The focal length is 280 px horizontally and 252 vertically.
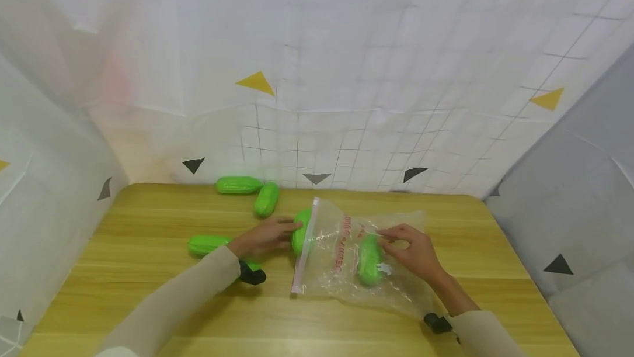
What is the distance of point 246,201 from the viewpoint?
735 mm

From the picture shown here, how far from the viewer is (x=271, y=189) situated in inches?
28.17

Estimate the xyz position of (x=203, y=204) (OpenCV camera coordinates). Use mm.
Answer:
(-302, 76, 714)

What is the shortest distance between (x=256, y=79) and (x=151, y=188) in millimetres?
458

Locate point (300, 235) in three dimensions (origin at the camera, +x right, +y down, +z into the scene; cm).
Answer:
(-3.5, 13.2, 57.1)

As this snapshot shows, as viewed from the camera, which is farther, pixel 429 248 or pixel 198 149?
pixel 198 149

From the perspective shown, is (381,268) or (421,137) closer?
(381,268)

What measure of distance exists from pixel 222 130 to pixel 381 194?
0.472 meters

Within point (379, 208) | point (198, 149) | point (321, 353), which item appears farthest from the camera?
point (379, 208)

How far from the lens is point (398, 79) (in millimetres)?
545

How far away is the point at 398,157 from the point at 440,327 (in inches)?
16.20

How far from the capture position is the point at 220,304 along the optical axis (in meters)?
0.533

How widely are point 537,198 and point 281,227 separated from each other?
2.012 feet

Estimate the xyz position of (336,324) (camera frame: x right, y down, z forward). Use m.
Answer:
(0.038, 0.315, 0.535)

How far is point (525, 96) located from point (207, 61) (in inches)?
23.87

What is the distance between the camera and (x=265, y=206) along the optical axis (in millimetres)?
668

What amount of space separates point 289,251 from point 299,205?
0.166 metres

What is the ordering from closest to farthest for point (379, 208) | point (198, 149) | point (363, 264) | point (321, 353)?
1. point (321, 353)
2. point (363, 264)
3. point (198, 149)
4. point (379, 208)

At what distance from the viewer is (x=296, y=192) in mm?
772

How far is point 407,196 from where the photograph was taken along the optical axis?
2.661 feet

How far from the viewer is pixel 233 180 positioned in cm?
72.6

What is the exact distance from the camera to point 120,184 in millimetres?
692

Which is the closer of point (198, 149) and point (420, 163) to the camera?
point (198, 149)
